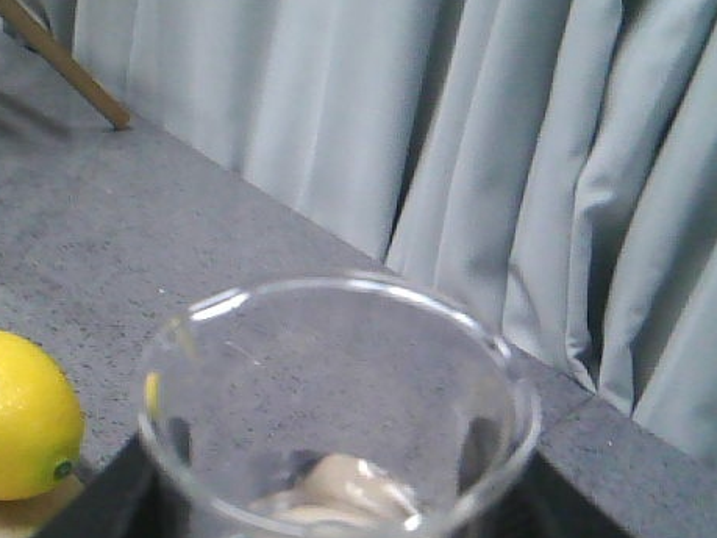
Which is closer to where the photo was taken from, pixel column 644, row 10 or pixel column 289, row 0? -> Pixel column 644, row 10.
In this picture, how far from the camera is pixel column 100, row 116? -> 81.1 centimetres.
Determine whether pixel column 214, row 47 is located at a distance greater than 200 centimetres from the camera. (Y/N) -> N.
